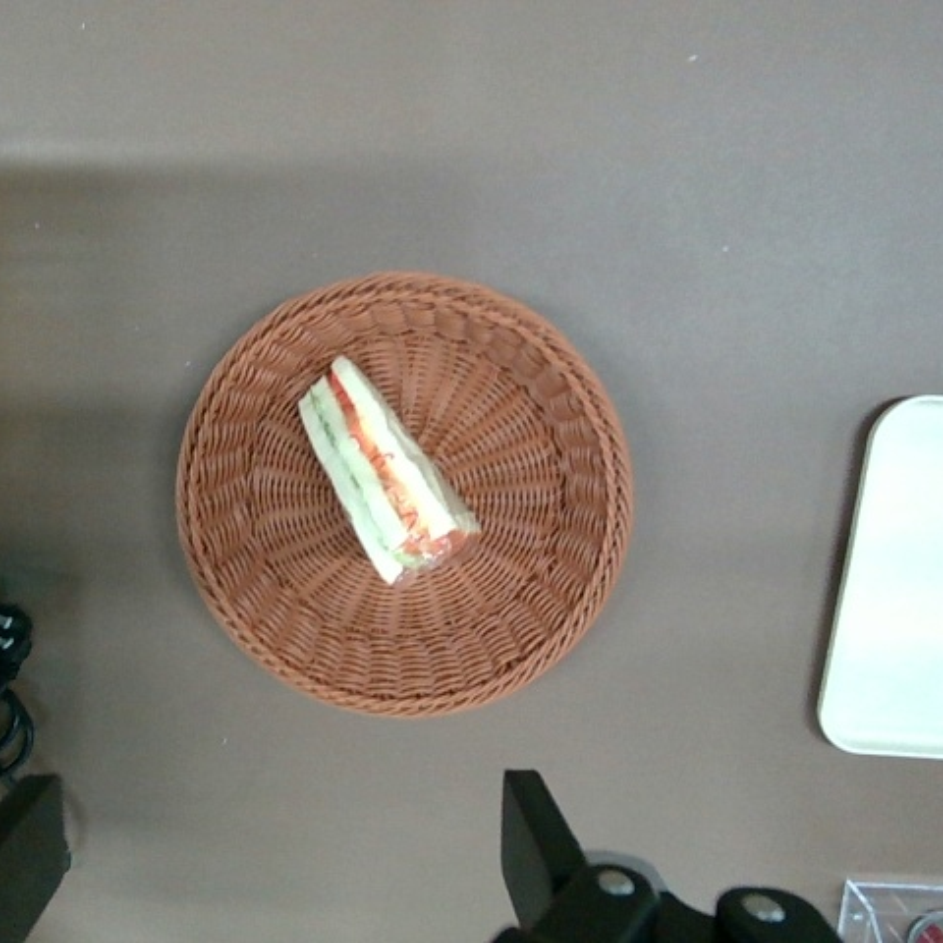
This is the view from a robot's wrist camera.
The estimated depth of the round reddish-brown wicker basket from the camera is 21 inches.
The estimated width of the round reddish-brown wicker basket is 12 inches.
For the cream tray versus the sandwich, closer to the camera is the sandwich.
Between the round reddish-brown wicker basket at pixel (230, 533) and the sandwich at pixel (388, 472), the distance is 6 inches.
